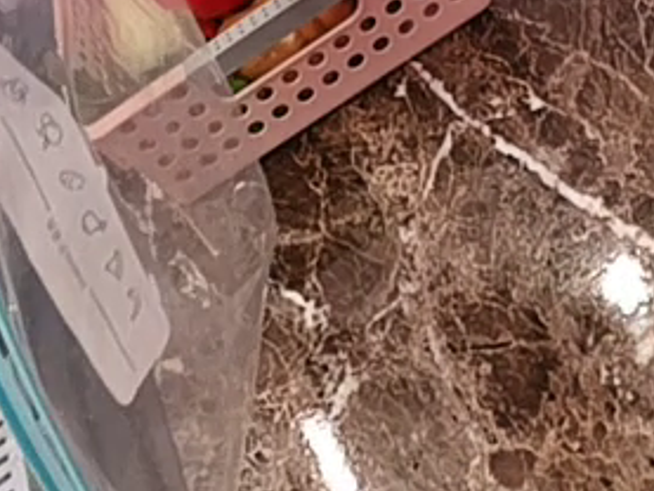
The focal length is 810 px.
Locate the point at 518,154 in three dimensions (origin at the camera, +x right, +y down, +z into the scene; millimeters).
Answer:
(83, -38, 341)

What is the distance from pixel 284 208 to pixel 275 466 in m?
0.126

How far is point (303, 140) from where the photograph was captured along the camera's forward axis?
0.405 m

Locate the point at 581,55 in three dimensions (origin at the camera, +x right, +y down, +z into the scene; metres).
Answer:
(0.116, -0.083, 0.346)

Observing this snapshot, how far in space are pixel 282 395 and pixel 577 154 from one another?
16.0 centimetres

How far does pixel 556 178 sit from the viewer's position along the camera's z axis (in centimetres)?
32.6

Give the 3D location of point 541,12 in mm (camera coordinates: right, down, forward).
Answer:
(104, -110, 369)

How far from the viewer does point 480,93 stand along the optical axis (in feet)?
1.197

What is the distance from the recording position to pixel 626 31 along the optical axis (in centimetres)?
34.0

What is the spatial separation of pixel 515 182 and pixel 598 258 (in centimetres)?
5.2

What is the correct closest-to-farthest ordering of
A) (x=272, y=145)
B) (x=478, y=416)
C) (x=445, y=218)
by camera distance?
(x=478, y=416) < (x=445, y=218) < (x=272, y=145)

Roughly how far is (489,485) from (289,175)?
0.608ft

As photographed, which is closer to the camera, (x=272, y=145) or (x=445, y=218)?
(x=445, y=218)

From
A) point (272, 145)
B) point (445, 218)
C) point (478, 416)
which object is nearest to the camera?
point (478, 416)

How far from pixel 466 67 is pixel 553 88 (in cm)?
4.9

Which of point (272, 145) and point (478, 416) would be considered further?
point (272, 145)

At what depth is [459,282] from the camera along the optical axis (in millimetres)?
327

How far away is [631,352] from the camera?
0.279 meters

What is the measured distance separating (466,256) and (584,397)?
0.263 ft

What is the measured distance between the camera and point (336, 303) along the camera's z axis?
0.351 m

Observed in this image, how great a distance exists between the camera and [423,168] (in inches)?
14.26

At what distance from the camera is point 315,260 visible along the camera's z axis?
367mm
